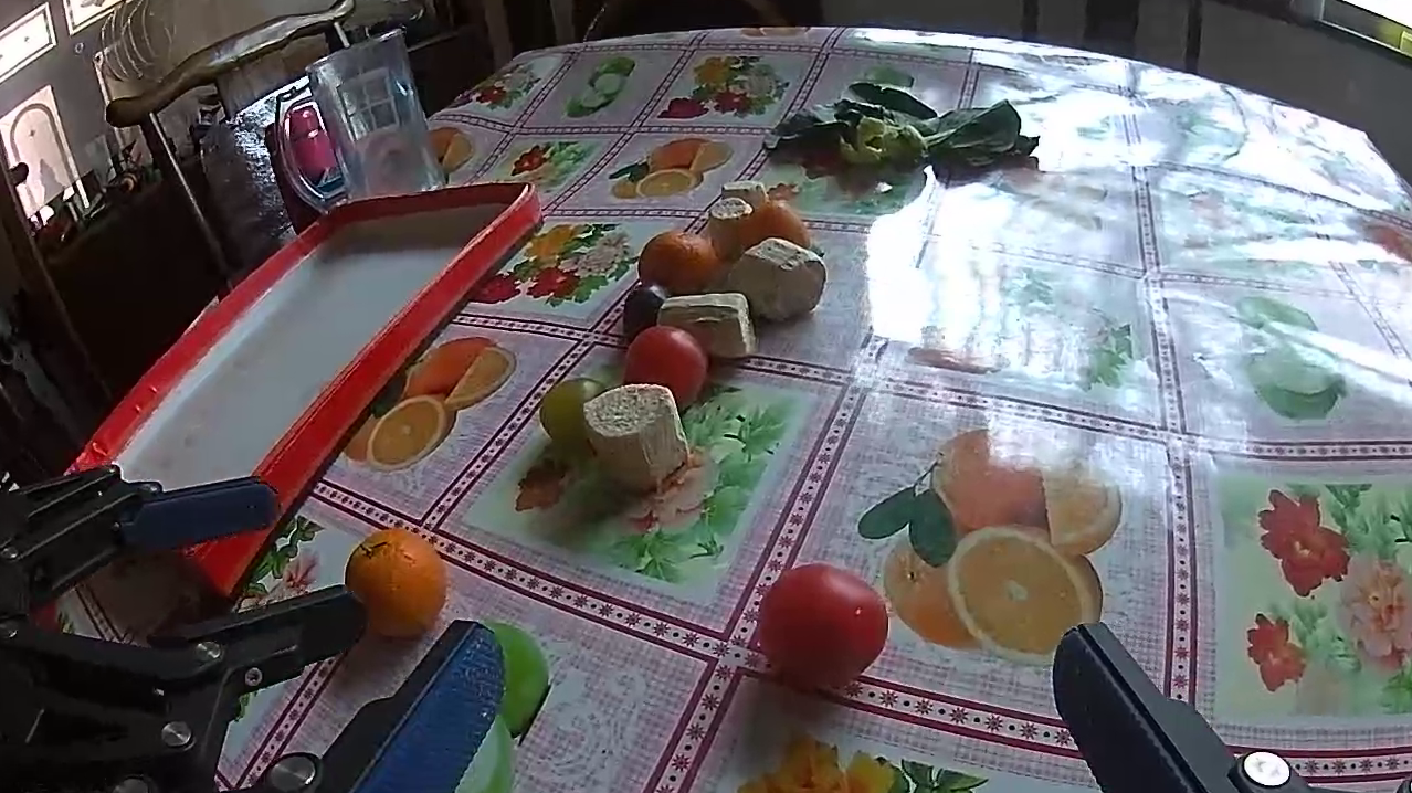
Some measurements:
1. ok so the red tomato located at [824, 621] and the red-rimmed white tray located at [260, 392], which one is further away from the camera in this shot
From the camera's viewpoint, the farther of the red tomato located at [824, 621] and the red-rimmed white tray located at [260, 392] is the red-rimmed white tray.
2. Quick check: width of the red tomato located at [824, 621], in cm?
To grasp the red tomato located at [824, 621], the gripper must open about 3.1 centimeters.
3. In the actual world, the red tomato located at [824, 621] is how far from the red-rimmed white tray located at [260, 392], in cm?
Between the red tomato located at [824, 621] and the red-rimmed white tray located at [260, 392], the distance is 34.2 centimeters.
